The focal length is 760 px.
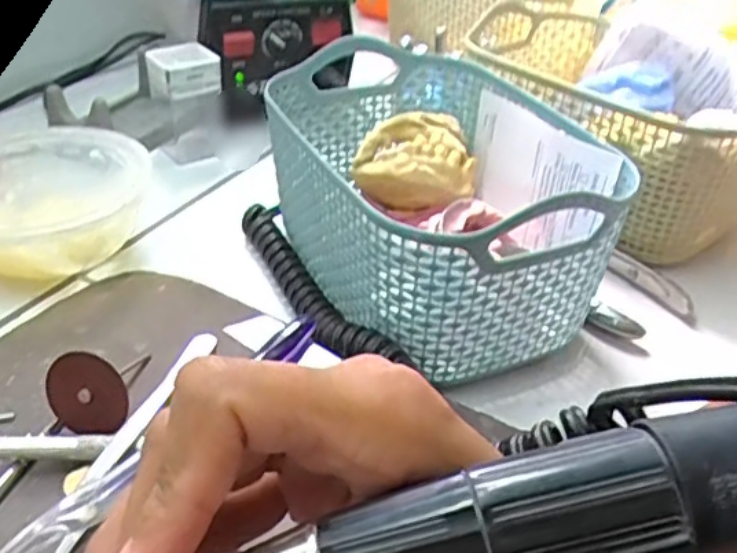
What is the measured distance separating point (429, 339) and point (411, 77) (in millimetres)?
169

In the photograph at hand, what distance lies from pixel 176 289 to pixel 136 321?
0.085ft

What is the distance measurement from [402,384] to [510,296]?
12.9 cm

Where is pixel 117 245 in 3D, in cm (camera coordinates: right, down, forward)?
(-12.3, -1.5, 37.3)

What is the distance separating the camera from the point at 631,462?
150 mm

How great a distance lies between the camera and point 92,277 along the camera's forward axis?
14.60 inches

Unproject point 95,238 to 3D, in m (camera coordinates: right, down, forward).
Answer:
(-0.131, -0.018, 0.367)

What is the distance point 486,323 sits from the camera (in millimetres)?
292

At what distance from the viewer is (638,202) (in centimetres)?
37.3

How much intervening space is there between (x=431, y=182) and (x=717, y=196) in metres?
0.14

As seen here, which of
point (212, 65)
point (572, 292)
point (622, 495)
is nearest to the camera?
point (622, 495)

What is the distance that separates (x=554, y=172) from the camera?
343 millimetres

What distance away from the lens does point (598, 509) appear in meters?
0.15

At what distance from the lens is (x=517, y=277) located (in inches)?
11.12

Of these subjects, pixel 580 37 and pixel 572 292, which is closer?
pixel 572 292

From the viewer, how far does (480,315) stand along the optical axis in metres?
0.29

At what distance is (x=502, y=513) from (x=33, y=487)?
7.30 inches

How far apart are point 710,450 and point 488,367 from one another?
0.17 metres

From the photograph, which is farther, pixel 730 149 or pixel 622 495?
pixel 730 149

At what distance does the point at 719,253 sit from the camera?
0.40 metres

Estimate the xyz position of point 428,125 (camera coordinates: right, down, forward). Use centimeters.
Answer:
(2.9, -7.4, 37.6)

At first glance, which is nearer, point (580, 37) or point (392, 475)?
point (392, 475)

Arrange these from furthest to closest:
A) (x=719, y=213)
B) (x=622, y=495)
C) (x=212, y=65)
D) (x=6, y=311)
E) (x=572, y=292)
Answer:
(x=212, y=65) > (x=719, y=213) > (x=6, y=311) > (x=572, y=292) > (x=622, y=495)
